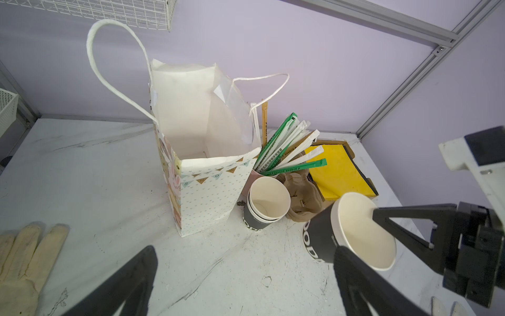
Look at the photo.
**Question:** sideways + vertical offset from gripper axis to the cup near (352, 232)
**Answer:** It's 16cm to the right and 13cm down in the gripper's frame.

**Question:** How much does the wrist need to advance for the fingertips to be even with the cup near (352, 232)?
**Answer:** About 13cm along the axis.

